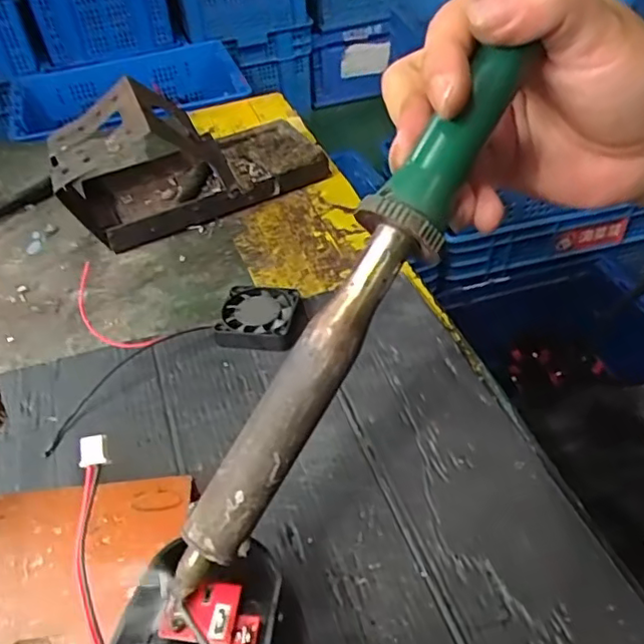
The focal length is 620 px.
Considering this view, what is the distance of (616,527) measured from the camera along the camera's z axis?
37.1cm

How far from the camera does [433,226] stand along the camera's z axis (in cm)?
20.1

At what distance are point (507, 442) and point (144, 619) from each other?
0.164 metres

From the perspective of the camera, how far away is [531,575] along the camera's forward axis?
231 mm

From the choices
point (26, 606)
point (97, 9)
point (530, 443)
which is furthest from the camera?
point (97, 9)

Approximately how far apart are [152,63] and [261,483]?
5.817 ft

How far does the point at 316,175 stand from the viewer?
436 millimetres

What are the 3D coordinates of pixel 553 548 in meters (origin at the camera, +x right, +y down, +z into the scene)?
(0.089, 0.087, 0.238)

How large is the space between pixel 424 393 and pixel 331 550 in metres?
0.089

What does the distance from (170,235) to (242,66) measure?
1.588m

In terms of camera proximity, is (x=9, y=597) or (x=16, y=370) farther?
(x=16, y=370)

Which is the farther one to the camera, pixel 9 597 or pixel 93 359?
pixel 93 359

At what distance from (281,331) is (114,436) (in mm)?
96

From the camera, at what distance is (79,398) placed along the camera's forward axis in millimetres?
305

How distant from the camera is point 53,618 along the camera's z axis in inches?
8.33

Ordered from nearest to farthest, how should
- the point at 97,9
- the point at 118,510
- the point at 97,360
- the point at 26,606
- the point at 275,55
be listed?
the point at 26,606 < the point at 118,510 < the point at 97,360 < the point at 97,9 < the point at 275,55

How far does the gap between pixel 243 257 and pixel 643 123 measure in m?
0.239

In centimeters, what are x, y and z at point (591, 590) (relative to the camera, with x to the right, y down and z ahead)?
(9.8, 9.8, 22.5)

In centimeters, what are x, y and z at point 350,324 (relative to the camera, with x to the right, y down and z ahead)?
(0.9, 0.1, 20.3)

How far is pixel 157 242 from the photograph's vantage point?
403mm

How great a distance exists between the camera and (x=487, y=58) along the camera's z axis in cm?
21.3

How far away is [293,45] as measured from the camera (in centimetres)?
186.1

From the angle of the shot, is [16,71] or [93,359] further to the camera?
[16,71]
